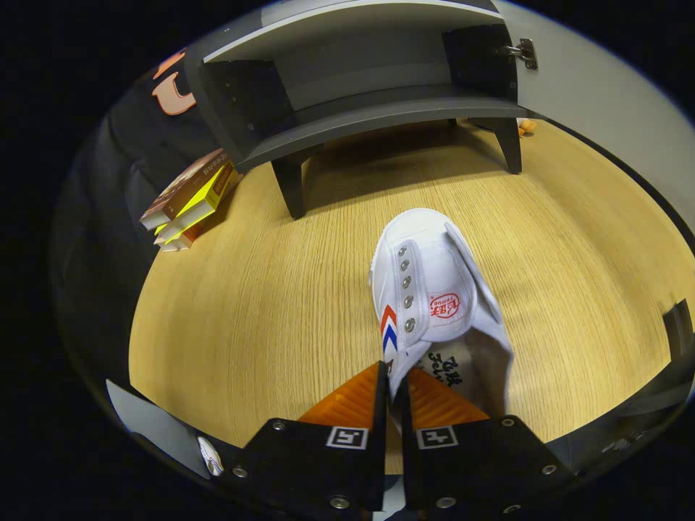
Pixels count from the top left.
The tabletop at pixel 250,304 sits 267 mm from the camera.
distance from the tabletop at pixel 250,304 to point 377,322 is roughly 159 mm
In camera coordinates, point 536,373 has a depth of 119 mm.
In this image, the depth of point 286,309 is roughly 244 mm.
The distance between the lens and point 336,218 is 308 mm.
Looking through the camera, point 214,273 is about 335 mm away.
